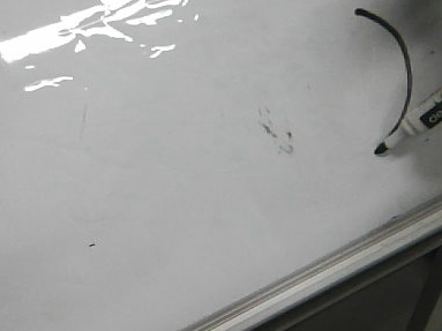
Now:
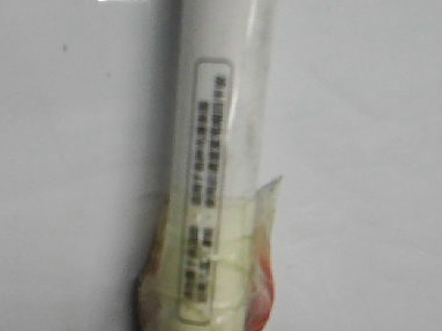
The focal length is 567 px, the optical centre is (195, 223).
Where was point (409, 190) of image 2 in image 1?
[179, 78]
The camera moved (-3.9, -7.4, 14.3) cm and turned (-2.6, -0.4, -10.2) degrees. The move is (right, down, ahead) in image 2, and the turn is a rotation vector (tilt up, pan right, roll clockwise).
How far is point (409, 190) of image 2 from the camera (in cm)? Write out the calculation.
Match in image 1: (179, 78)
Lens distortion: small
Without the rotation = (179, 78) rotated by (2.6, 0.4, 10.2) degrees = (211, 50)
Disparity in x = 211 - 409 = -198 px
Pixels from centre = 211 - 195 = 16 px
Depth = (focal length * move right - pixels from centre * move ahead) / disparity = (567 * (-3.9) - 16 * 14.3) / (-198) = (-2211.3 - 228.8) / (-198) = -2440.1 / (-198) = 12.3 cm
